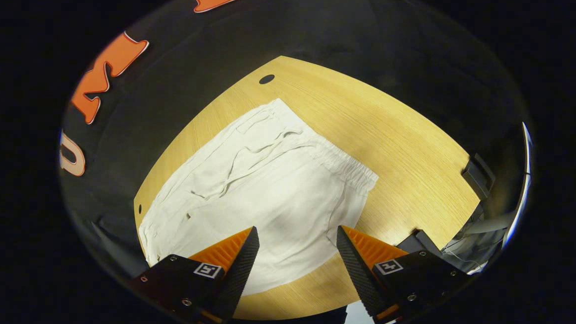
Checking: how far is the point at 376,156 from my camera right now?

219mm.

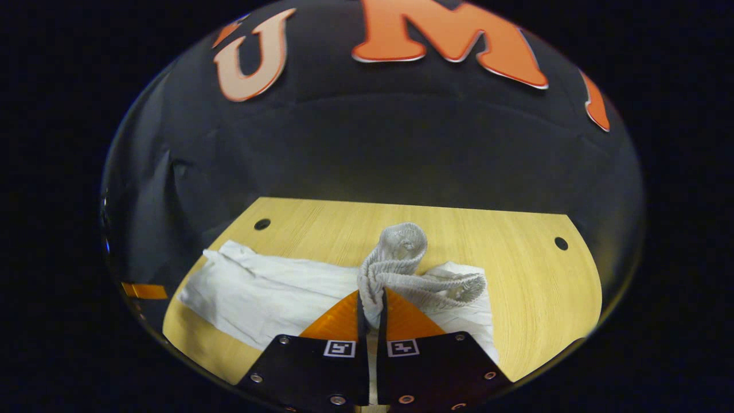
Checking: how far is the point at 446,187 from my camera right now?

452mm.

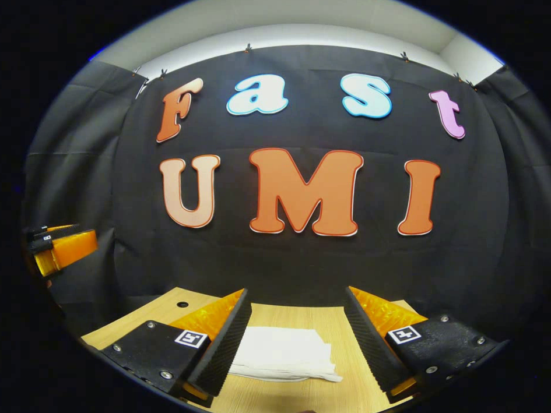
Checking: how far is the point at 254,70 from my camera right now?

585mm.

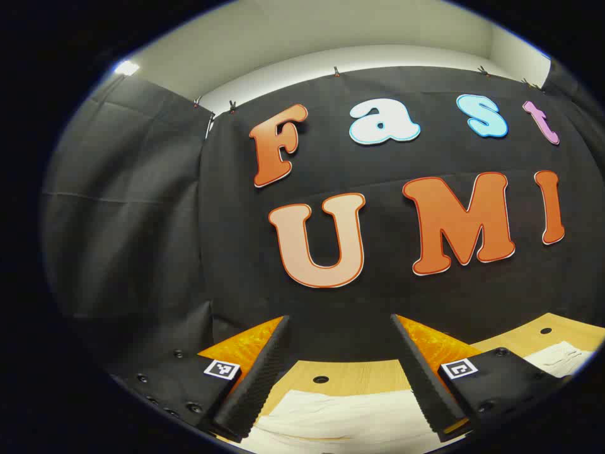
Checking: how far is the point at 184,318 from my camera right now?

607mm.

